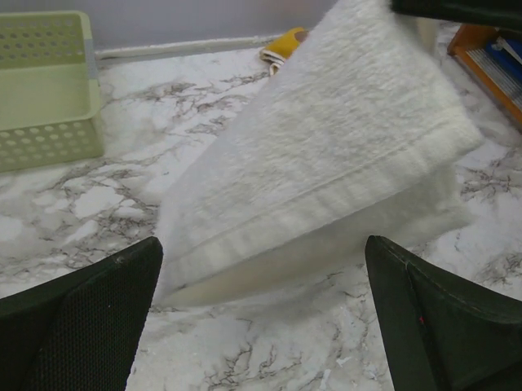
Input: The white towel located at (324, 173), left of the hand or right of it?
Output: Right
